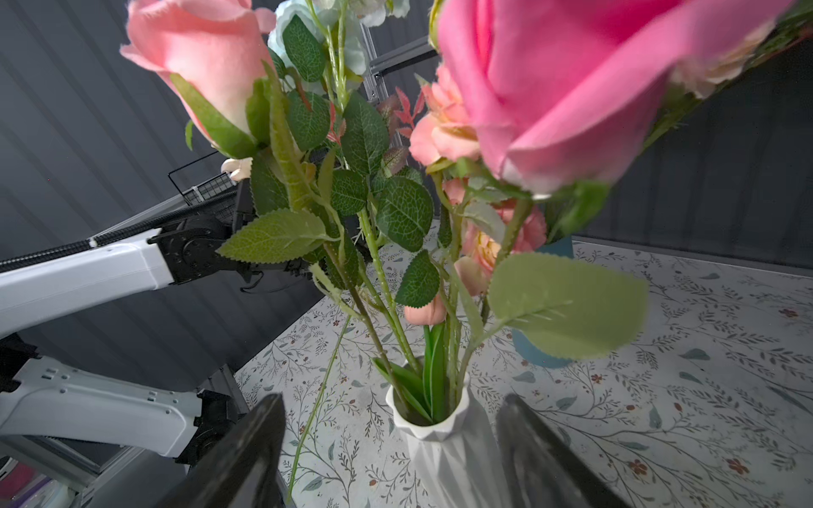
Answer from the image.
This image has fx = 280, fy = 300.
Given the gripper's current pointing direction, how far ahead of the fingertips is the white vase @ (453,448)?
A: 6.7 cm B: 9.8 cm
A: 6.7 cm
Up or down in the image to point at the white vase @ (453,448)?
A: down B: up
A: down
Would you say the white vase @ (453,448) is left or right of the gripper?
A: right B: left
A: right
